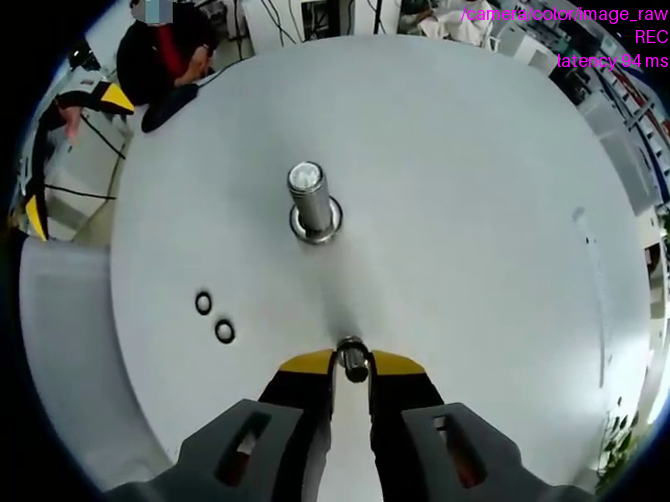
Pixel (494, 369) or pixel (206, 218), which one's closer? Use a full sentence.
Between pixel (206, 218) and pixel (494, 369), the one closer to the camera is pixel (494, 369).

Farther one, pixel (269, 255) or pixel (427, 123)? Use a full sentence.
Measured from the camera, the farther of pixel (269, 255) and pixel (427, 123) is pixel (427, 123).

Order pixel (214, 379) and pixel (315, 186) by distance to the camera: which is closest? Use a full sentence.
Looking at pixel (214, 379) and pixel (315, 186), the camera sits closer to pixel (315, 186).

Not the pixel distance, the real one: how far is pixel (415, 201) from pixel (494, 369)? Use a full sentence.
distance from pixel (415, 201) to pixel (494, 369) is roughly 160 mm

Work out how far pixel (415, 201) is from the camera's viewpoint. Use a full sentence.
The depth of pixel (415, 201) is 170 mm.

